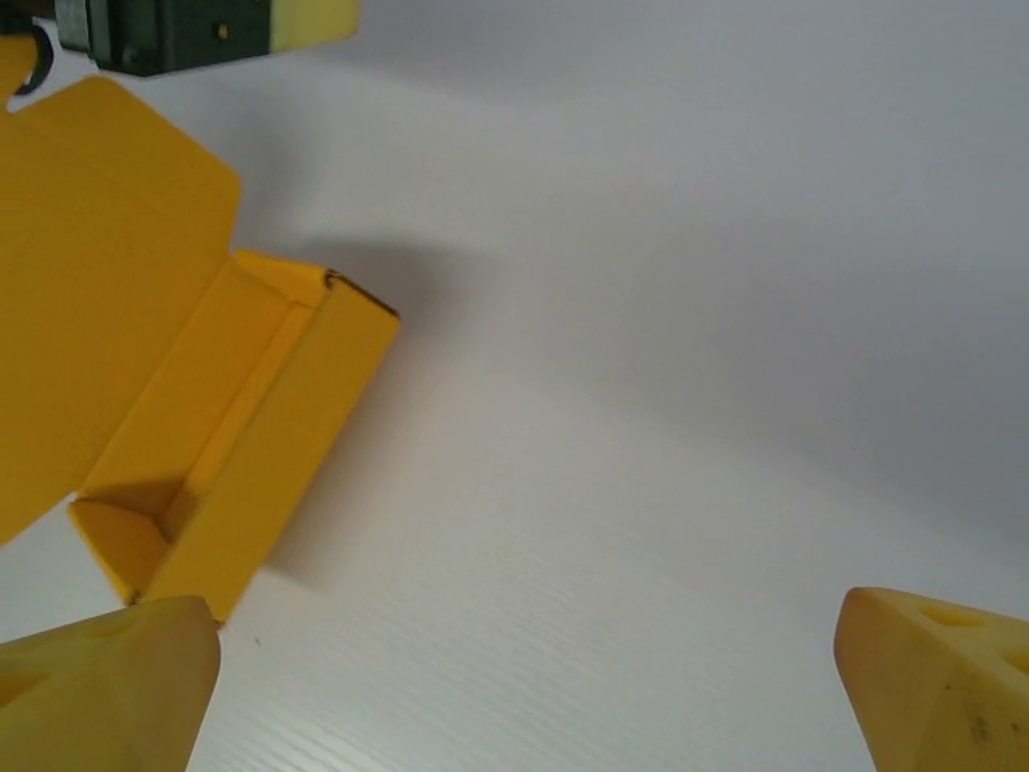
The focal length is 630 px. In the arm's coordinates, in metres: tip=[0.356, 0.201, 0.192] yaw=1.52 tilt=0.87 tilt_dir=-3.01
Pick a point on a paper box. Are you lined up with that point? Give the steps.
Paper box: at (208, 433)
Going straight down, the gripper lands at: (616, 635)
Error right in the picture ≈ -0.211 m
Error up in the picture ≈ 0.102 m
Picture right, in the arm's axes = (cos(yaw), sin(yaw)) = (cos(1.52), sin(1.52)) = (0.051, 0.999)
Picture up, in the arm's axes = (-sin(yaw), cos(yaw)) = (-0.999, 0.051)
Move = error right * picture right + error up * picture up = -0.211 * (0.051, 0.999) + 0.102 * (-0.999, 0.051) = (-0.113, -0.206) m
Target = tip + move = (0.356, 0.201) + (-0.113, -0.206) = (0.243, -0.005) m
Distance to move = sqrt((-0.113)^2 + (-0.206)^2) = 0.235 m
Lined up (within 0.02 m)? 0.235 >= 0.02, so no
